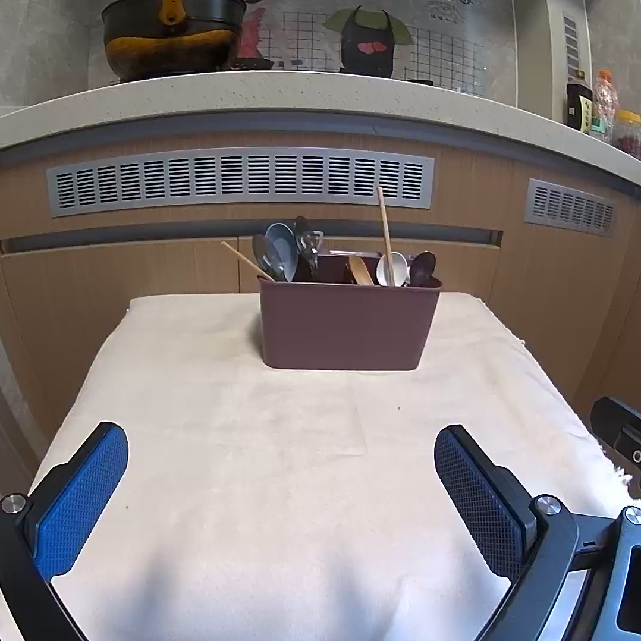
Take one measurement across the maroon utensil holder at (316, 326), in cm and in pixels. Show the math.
Actual span ≈ 17.3 cm
Edges: (260, 311), (433, 314)
Span in pixels = sqrt((433 - 260)^2 + (314 - 311)^2) = 173 px
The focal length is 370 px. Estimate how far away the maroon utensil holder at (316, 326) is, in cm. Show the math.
Distance from the camera = focal length * actual span / span in pixels = 370 * 17.3 / 173 = 37.0 cm
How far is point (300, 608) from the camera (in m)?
0.168
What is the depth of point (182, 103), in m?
0.400
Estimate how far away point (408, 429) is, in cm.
30.7
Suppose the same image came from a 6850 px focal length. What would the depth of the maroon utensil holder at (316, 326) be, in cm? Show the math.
Distance from the camera = focal length * actual span / span in pixels = 6850 * 17.3 / 173 = 685.0 cm
